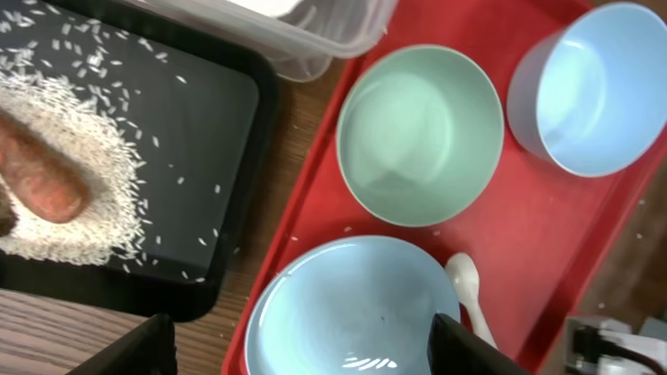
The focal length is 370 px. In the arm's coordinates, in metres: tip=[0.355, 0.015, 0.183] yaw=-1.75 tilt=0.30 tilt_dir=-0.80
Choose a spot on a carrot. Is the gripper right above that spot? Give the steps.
Carrot: at (19, 156)
Spot straight below the gripper: (258, 193)
Error right in the picture ~ -0.142 m
Error up in the picture ~ 0.032 m
Picture right, in the arm's axes = (cos(yaw), sin(yaw)) = (cos(-1.75), sin(-1.75)) = (-0.178, -0.984)
Picture up, in the arm's axes = (-sin(yaw), cos(yaw)) = (0.984, -0.178)
Move = error right * picture right + error up * picture up = -0.142 * (-0.178, -0.984) + 0.032 * (0.984, -0.178) = (0.057, 0.134) m
New position = tip + move = (0.355, 0.015) + (0.057, 0.134) = (0.412, 0.149) m
Length of the move = sqrt(0.057**2 + 0.134**2) = 0.146 m
Lined up (within 0.02 m)? 0.146 >= 0.02, so no
